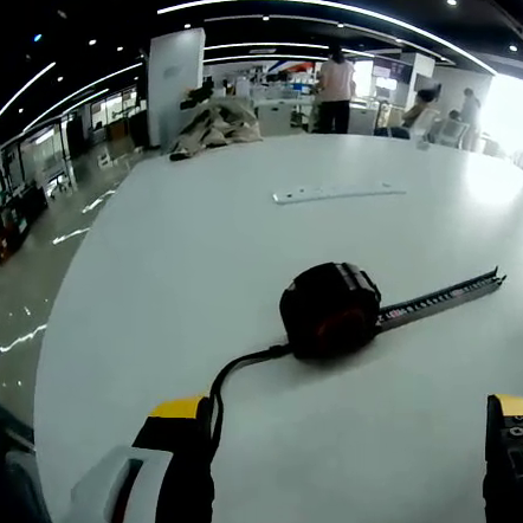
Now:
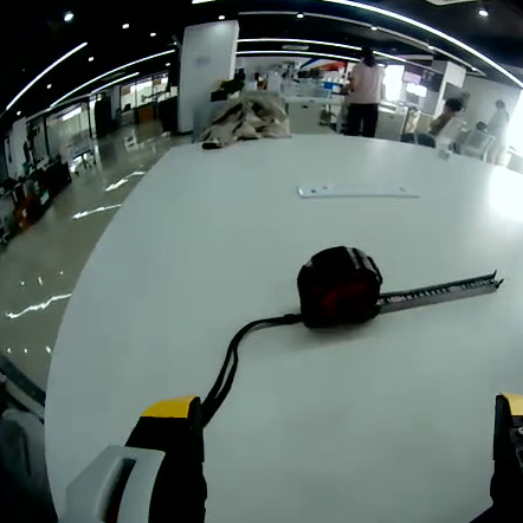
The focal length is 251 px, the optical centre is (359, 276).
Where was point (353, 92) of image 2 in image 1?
[323, 91]
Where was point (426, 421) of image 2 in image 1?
[443, 446]
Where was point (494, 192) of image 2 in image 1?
[476, 181]
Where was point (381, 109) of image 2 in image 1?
[352, 105]
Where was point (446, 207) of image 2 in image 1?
[432, 202]
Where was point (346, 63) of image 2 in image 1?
[313, 63]
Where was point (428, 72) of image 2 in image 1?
[398, 65]
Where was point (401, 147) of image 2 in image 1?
[376, 141]
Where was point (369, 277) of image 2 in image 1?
[367, 298]
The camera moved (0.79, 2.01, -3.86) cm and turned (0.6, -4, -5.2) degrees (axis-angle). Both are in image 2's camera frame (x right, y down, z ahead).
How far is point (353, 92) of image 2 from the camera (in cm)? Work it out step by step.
Match in image 1: (323, 91)
Lens distortion: too large to triangulate
Estimated depth ≈ 243.4 cm
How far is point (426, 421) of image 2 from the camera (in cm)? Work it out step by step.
Match in image 1: (443, 446)
Lens distortion: too large to triangulate
Estimated depth ≈ 21.3 cm
